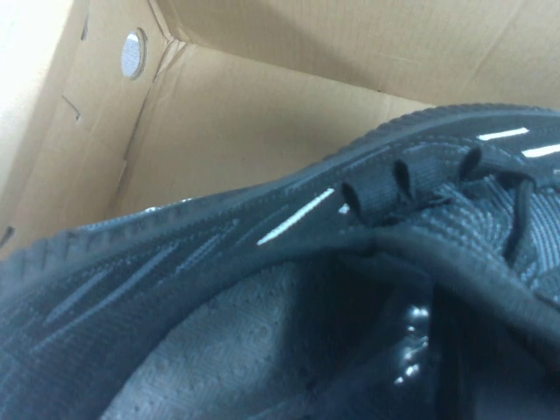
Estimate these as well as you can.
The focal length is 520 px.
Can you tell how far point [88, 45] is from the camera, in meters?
0.257 metres
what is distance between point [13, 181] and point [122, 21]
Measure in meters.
0.111 metres
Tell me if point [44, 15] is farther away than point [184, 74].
No
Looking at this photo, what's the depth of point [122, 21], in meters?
0.283 metres
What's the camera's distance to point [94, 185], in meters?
0.304 metres
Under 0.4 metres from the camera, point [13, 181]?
Yes
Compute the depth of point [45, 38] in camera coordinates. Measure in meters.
0.224 metres
